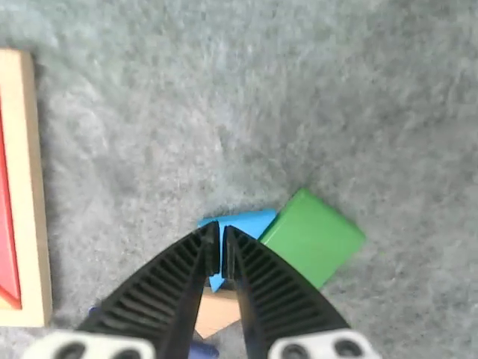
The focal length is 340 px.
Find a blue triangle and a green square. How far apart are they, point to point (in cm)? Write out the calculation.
Blue triangle: pixel (252, 224), depth: about 14.7 cm
Green square: pixel (309, 235), depth: about 14.5 cm
Difference across the image: about 2.5 cm
Depth difference = 14.7 - 14.5 = 0.2 cm
Total distance = sqrt(difference across the image^2 + depth difference^2) = sqrt(2.5^2 + 0.2^2) = 2.5 cm
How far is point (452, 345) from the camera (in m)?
0.167
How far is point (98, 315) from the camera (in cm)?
8.0
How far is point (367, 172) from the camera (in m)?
0.145
